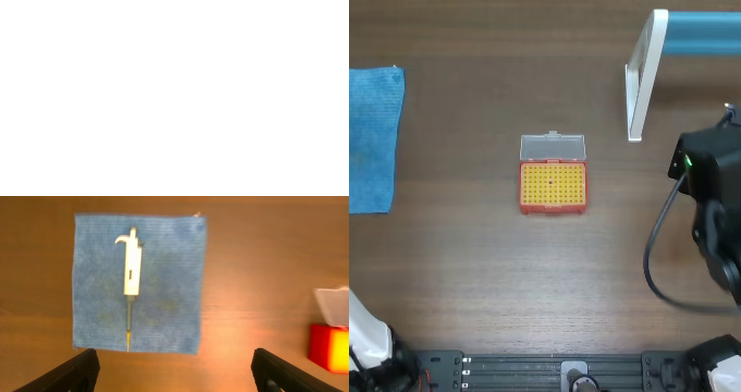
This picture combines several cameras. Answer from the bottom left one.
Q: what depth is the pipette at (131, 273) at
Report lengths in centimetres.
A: 37.5
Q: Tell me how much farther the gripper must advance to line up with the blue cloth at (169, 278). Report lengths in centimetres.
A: 29.9
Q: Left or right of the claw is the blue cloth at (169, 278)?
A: left
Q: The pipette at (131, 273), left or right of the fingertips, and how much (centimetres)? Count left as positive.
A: 10.1
